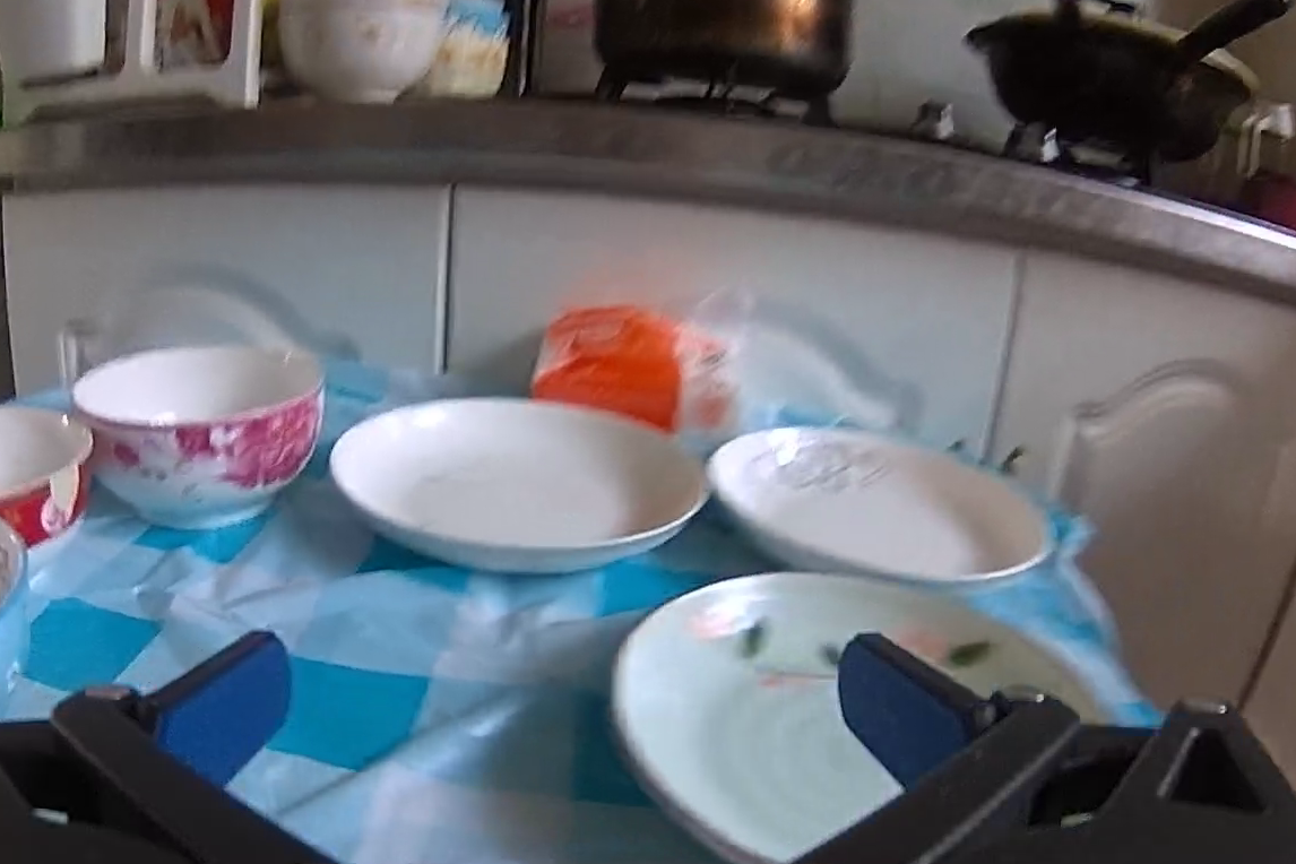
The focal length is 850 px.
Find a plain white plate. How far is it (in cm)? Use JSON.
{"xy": [518, 489], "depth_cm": 44.3}
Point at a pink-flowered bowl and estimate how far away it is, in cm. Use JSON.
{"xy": [201, 432], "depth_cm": 33.6}
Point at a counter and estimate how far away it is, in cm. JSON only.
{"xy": [688, 161], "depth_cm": 51.7}
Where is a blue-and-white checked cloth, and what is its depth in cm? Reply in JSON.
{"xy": [394, 670], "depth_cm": 29.0}
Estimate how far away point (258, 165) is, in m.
0.554
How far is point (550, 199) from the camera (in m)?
0.556
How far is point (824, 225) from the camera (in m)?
0.548
